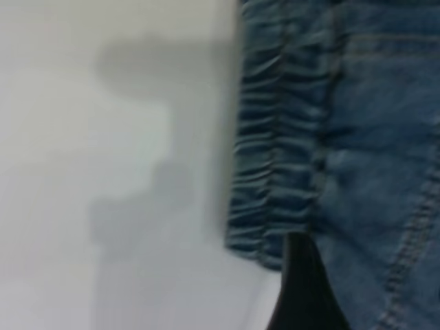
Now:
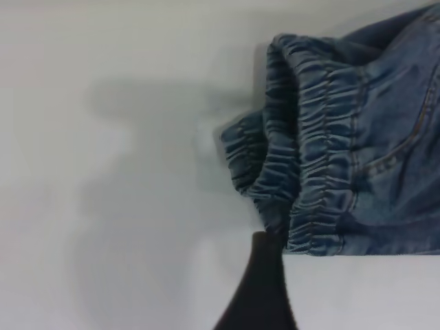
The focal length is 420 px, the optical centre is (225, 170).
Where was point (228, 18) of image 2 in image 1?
out of view
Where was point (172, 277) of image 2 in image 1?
out of view
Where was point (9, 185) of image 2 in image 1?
out of view
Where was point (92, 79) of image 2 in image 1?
out of view
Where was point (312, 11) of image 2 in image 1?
out of view
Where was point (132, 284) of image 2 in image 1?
out of view
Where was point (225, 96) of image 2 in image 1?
out of view
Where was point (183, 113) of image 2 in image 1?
out of view
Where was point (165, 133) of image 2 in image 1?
out of view
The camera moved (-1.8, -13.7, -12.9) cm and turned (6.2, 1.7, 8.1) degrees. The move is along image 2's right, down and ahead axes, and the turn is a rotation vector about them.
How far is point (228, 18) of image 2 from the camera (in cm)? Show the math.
In image 1: out of view, so can't triangulate
Depth ≈ 32.1 cm
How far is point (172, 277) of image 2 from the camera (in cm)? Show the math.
In image 1: out of view, so can't triangulate
Depth ≈ 32.4 cm
